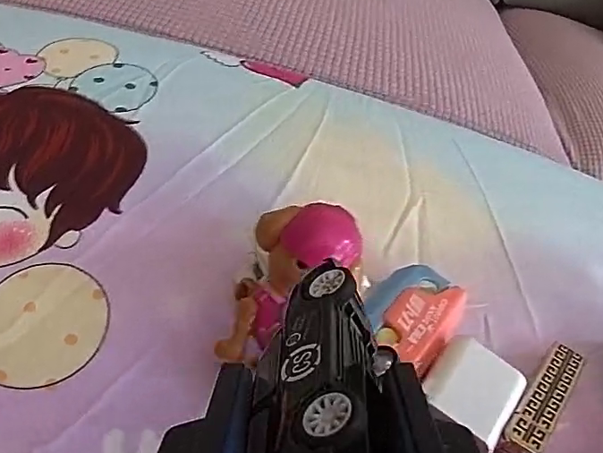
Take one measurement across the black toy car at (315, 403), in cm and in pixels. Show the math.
Actual size ≈ 2.7 cm
Endpoints: (252, 406), (385, 401)
Size in pixels = √((385 - 252)² + (406 - 401)²) = 133 px
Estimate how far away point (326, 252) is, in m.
0.21
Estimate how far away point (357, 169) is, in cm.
33.5
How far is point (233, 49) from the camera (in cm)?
43.1
